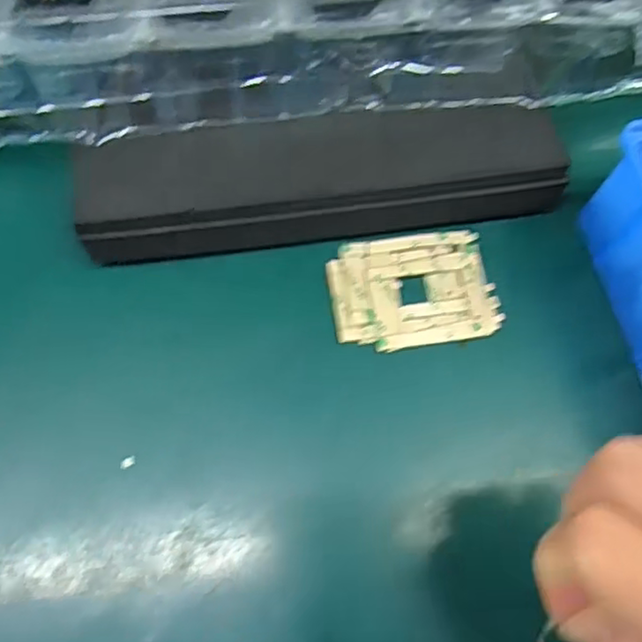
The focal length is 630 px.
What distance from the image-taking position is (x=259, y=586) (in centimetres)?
24.5

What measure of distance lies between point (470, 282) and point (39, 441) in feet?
0.659

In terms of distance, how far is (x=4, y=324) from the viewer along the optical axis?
27.6 centimetres

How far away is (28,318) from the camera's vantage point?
0.908 feet

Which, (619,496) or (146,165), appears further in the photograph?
(146,165)

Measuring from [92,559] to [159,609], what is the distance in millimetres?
33

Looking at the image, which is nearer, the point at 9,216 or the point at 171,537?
the point at 171,537

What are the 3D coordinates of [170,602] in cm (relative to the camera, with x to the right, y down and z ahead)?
(-5.8, 10.8, 24.1)

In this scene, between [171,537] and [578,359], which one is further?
[578,359]

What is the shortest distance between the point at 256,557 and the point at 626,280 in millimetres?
195

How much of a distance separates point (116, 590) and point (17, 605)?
37 millimetres

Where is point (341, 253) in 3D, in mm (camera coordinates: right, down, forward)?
(10, -31, 292)

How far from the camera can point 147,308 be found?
278 millimetres

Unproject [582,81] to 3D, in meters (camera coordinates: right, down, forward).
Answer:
(0.124, -0.113, 0.297)

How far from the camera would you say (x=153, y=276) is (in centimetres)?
28.3

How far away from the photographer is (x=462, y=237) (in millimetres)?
297

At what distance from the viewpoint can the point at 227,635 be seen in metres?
0.237

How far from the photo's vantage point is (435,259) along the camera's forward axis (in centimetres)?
29.4

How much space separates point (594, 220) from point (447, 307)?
0.079 m

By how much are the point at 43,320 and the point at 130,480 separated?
0.081m

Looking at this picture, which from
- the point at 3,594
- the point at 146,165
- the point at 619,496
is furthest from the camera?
the point at 146,165

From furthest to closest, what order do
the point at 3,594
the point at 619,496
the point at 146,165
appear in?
1. the point at 146,165
2. the point at 3,594
3. the point at 619,496

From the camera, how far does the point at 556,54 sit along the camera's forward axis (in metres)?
0.296
